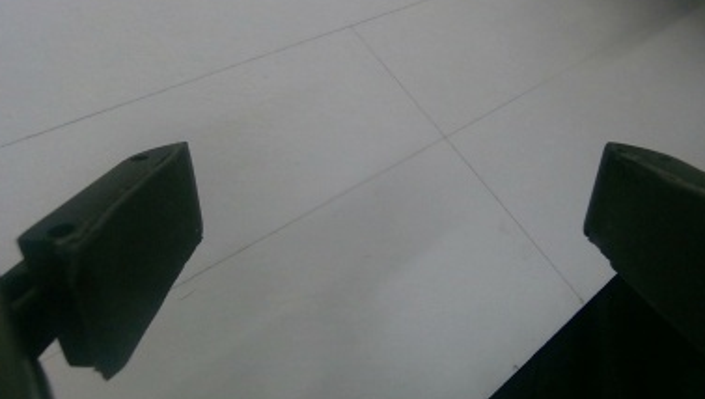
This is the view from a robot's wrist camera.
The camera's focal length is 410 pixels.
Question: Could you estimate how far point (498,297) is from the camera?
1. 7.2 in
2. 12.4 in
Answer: 1.

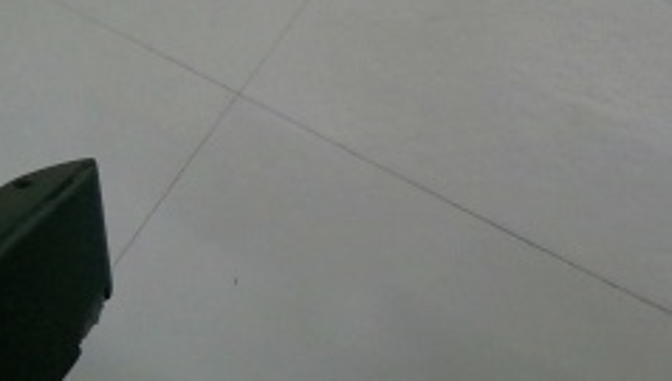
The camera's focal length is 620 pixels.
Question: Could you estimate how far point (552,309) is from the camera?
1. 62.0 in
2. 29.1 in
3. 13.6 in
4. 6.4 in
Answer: 4.

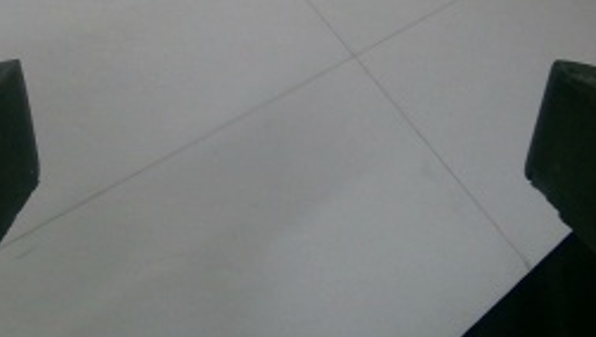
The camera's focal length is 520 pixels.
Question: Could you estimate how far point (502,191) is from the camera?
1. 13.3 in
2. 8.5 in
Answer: 2.

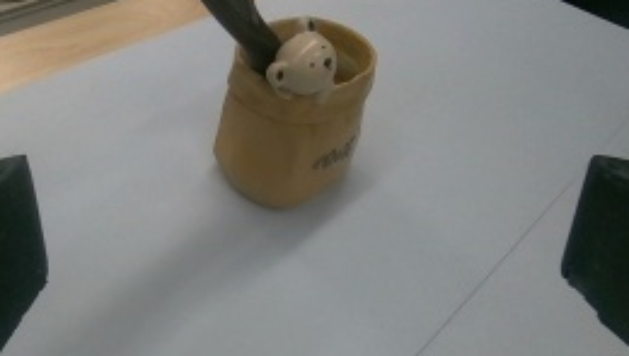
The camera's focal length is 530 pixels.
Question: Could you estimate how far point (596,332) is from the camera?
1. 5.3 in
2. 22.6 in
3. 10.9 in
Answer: 3.

